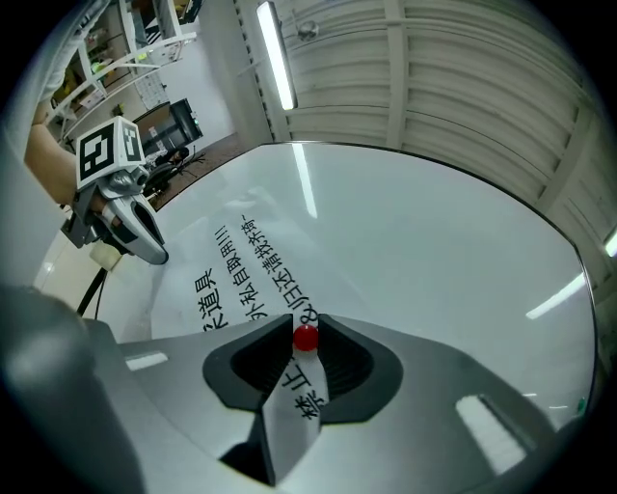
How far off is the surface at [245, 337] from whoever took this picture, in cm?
7.2 centimetres.
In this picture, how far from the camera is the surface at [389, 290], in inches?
5.9 inches.
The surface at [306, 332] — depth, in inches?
4.1 inches.
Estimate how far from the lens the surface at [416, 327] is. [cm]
11.8 centimetres.
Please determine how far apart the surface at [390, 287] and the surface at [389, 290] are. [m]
0.005 metres.
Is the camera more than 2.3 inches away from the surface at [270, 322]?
Yes.
